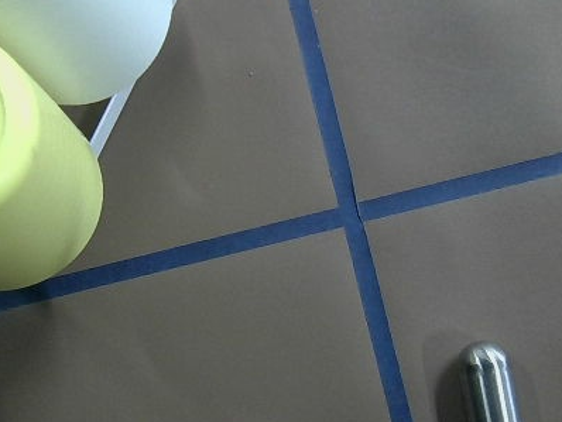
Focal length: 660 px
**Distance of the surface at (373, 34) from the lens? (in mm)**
Around 326 mm.

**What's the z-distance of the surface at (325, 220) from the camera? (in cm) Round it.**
Depth: 32 cm.

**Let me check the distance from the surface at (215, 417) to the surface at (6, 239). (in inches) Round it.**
Just about 6 in.

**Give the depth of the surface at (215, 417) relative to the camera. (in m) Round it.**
That's 0.31 m.

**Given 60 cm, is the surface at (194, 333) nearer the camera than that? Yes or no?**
Yes.

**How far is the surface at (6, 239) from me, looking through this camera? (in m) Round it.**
It's 0.19 m away.

